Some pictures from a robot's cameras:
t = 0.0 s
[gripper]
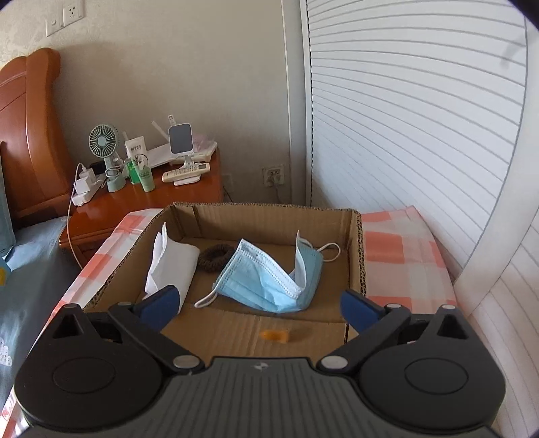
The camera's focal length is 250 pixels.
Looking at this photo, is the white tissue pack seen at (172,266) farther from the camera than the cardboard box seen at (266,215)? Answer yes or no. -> No
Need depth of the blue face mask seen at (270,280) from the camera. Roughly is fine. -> ~25 cm
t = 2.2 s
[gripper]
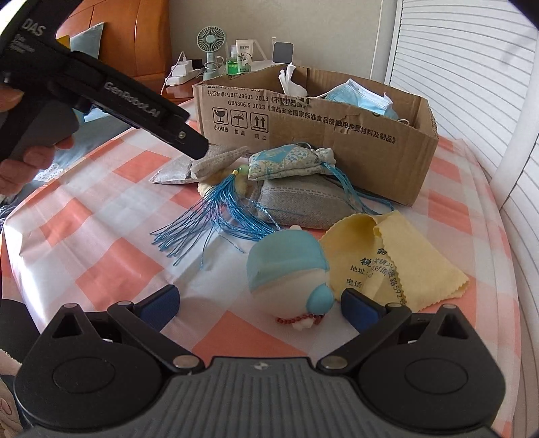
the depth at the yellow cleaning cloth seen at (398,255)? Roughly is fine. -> ~14 cm
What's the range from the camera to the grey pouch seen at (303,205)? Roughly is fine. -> ~20 cm
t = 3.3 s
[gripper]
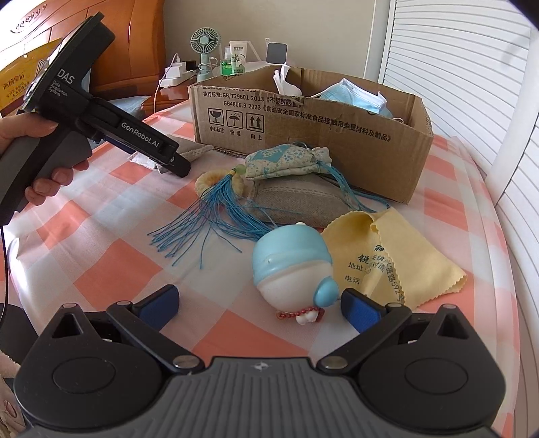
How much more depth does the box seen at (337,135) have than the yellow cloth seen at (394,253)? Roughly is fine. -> ~6 cm
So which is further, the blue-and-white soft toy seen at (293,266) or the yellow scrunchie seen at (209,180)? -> The yellow scrunchie
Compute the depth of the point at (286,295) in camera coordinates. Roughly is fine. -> ~12 cm
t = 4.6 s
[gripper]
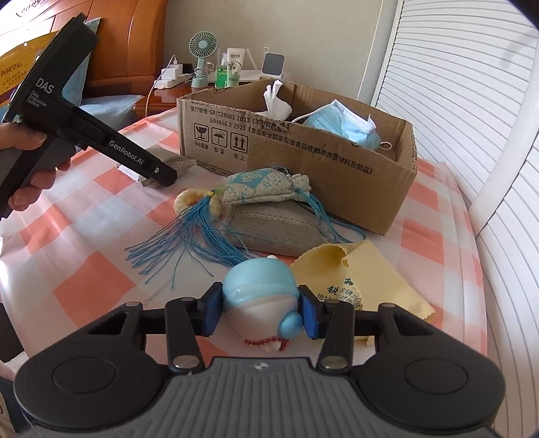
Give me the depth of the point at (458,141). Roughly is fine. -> ~39 cm
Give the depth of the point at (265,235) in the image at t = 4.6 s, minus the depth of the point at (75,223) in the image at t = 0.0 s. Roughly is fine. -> -38 cm
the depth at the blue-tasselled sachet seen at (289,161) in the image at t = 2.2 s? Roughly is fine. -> ~20 cm
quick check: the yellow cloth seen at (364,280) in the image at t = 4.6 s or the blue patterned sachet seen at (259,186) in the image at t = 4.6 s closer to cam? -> The yellow cloth
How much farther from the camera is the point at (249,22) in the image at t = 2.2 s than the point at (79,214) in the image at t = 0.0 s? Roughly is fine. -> 13 cm
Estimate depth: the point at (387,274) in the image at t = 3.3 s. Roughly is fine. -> ~14 cm
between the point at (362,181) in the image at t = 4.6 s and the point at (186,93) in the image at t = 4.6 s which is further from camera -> The point at (186,93) in the image at t = 4.6 s
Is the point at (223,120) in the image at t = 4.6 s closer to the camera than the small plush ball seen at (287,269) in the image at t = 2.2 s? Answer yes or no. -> No
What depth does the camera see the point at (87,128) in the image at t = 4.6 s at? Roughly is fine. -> ~13 cm
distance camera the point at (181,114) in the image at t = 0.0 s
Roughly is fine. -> ~79 cm
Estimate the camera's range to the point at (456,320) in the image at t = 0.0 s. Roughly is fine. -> ~7 cm
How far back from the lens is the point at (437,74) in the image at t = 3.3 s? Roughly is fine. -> ~44 cm
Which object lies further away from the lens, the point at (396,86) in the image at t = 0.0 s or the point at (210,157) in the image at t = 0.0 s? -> The point at (210,157) in the image at t = 0.0 s
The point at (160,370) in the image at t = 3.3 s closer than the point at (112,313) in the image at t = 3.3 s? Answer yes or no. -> Yes
